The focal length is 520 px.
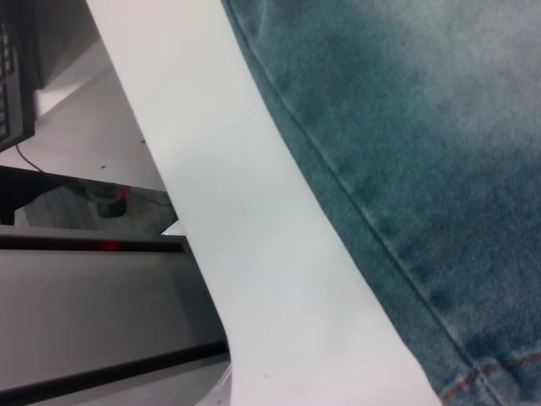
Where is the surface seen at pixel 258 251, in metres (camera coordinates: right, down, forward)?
(-0.006, 0.024, 0.252)

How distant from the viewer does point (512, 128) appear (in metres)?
0.195

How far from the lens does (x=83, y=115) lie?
671 millimetres

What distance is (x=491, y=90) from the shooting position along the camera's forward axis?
200 mm

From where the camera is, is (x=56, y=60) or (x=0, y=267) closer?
(x=0, y=267)

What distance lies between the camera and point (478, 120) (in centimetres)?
20.1

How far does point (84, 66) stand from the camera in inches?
24.10

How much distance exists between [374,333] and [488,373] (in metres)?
0.046

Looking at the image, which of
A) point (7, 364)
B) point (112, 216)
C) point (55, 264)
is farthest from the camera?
point (112, 216)

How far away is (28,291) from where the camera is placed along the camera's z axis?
478 mm

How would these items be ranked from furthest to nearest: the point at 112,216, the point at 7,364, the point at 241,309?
the point at 112,216 → the point at 7,364 → the point at 241,309

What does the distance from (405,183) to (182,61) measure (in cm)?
14.5

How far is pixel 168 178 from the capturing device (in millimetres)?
286

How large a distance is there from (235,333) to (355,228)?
0.267 feet

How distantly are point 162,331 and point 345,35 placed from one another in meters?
0.427

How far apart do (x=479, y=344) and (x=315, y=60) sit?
5.33 inches

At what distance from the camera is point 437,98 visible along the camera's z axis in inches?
8.24

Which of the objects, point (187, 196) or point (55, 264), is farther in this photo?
point (55, 264)

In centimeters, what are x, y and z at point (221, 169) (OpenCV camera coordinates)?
(-2.5, -1.7, 26.7)

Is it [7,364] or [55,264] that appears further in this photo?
[55,264]

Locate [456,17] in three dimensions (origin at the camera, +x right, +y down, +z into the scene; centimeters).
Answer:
(7.3, -7.3, 20.7)

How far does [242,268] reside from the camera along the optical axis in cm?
25.6
